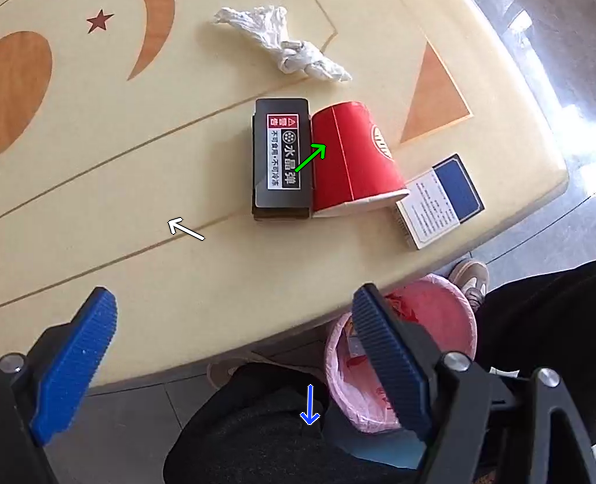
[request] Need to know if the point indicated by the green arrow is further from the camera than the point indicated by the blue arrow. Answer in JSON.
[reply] {"estimate": false}
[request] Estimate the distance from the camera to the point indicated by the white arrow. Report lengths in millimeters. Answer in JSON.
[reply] {"estimate_mm": 320}
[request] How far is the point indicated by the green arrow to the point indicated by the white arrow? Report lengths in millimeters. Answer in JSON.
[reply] {"estimate_mm": 157}
